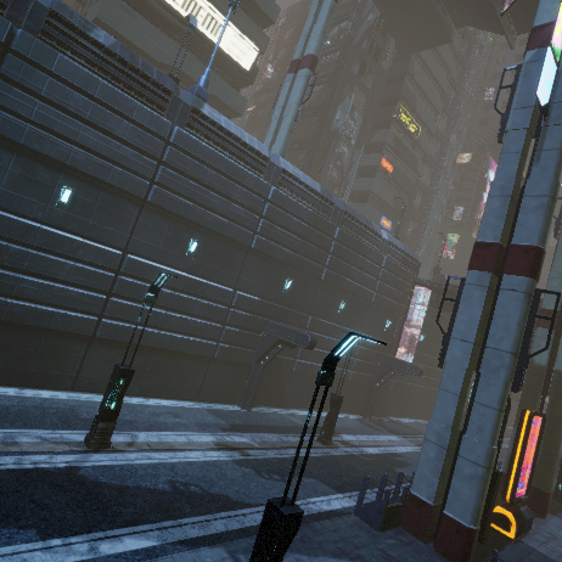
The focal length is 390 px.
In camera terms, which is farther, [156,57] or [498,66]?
[498,66]

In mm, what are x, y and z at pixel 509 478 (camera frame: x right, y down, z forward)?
(9074, 7802, 15496)

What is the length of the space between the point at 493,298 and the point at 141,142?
1500 centimetres

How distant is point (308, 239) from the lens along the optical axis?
76.5 ft

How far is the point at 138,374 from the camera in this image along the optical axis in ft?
58.8

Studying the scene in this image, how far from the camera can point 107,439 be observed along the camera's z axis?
485 inches

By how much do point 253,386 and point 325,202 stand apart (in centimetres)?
1192

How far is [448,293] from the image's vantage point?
32.7 meters

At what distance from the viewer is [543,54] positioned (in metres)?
14.0

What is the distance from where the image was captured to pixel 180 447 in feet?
46.5

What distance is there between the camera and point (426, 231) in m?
57.0

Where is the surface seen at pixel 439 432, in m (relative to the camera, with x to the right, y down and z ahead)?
(5.35, 5.05, 13.13)

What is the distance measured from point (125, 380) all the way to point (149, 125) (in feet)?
33.7

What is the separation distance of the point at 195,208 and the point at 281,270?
659cm

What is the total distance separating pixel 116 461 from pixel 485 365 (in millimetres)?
11824

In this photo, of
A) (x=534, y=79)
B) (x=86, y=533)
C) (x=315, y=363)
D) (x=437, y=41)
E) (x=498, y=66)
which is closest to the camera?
(x=86, y=533)

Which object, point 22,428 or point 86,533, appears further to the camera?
point 22,428

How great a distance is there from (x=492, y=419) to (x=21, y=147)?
18159 millimetres

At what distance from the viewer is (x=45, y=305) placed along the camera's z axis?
15.0 metres

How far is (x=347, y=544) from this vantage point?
442 inches

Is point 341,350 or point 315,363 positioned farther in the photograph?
point 315,363

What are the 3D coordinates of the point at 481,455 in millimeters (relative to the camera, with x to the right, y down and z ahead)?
(6219, 5376, 12099)

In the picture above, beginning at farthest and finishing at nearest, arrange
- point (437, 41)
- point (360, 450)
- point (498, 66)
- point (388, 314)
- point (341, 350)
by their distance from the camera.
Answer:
point (498, 66) > point (437, 41) > point (388, 314) > point (360, 450) > point (341, 350)
